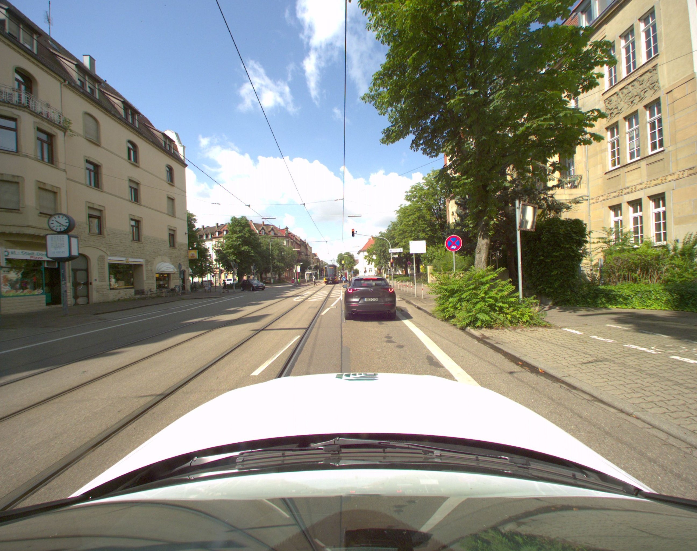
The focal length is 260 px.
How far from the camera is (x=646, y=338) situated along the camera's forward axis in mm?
5038

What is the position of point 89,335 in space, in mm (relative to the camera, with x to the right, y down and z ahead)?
(-8529, 1974, 8446)

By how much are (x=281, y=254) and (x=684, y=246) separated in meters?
69.4

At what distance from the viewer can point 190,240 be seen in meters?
37.2

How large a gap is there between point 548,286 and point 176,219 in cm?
3409

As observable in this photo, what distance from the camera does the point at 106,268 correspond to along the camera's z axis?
66.2ft

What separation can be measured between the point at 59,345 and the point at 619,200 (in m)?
22.6

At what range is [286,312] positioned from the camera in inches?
452

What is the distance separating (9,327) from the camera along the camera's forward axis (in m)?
10.7

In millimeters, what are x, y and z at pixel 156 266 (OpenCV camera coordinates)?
(-19354, -745, 25605)

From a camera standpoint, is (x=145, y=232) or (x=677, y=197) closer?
(x=677, y=197)

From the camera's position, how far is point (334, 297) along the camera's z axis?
18.5m

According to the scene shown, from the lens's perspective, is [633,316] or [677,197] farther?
[677,197]

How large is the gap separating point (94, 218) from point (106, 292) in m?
5.53

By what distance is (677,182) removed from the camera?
10611 millimetres

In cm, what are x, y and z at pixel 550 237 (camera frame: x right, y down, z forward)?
(692, -124, 914)

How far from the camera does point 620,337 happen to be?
17.3 feet

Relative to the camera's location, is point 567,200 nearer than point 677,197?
No

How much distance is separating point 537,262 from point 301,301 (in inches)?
479

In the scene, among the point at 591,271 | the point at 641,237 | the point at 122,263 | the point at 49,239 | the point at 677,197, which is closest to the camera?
the point at 677,197

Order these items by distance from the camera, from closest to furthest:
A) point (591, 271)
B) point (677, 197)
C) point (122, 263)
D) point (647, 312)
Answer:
point (647, 312)
point (677, 197)
point (591, 271)
point (122, 263)

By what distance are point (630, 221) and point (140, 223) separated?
34883mm

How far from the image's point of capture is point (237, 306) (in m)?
15.6
